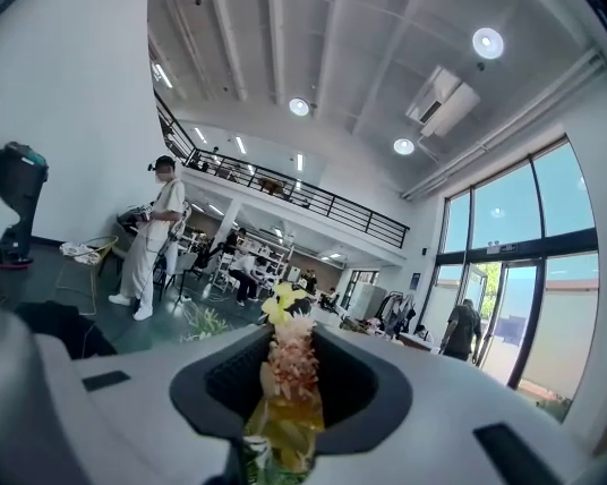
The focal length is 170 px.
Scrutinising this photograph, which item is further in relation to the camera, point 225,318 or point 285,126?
point 285,126

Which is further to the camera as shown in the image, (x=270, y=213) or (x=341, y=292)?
(x=341, y=292)

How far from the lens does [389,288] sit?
4.918 metres

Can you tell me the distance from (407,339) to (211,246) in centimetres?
471.2

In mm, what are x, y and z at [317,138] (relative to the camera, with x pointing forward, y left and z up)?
(4882, -462, 3250)

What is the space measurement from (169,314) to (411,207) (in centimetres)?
692.0

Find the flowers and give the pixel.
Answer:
(289, 369)

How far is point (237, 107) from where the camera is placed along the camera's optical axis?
4445 millimetres

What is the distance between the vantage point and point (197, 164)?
4975 mm

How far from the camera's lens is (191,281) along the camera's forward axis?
3.263 metres

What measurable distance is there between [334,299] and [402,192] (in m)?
4.485

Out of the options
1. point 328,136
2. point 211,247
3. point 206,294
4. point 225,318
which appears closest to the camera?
point 225,318

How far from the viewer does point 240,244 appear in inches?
173.05

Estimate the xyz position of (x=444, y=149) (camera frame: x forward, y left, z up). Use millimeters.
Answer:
(3487, -3757, 2485)

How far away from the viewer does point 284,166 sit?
5.573 meters

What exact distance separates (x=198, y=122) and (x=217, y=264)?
16.335 feet

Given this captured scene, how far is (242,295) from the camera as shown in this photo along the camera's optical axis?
11.883ft

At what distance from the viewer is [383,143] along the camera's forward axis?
458.2 cm
